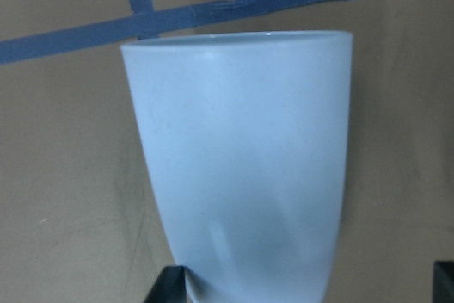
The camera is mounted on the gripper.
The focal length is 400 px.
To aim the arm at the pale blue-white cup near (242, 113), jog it 23 mm left and 66 mm up.
